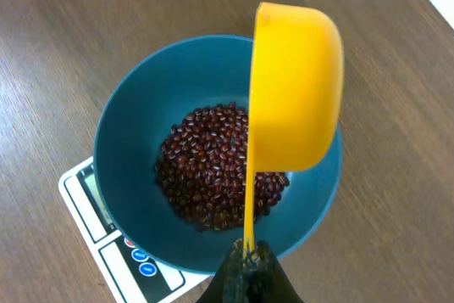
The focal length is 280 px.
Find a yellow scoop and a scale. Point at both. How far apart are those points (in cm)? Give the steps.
Yellow scoop: pixel (296, 64), depth ~ 9.1 cm
Scale: pixel (146, 283), depth ~ 24.1 cm
Offset in the image plane ~ 18.1 cm
Depth offset = 24.1 - 9.1 = 15.0 cm
Straight-line distance = sqrt(offset in the image plane**2 + depth offset**2) = sqrt(18.1**2 + 15.0**2) = 23.5 cm
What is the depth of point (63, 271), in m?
0.256
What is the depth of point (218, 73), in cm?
23.7
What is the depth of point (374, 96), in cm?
32.0
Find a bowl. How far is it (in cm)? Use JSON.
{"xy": [191, 76], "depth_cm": 23.2}
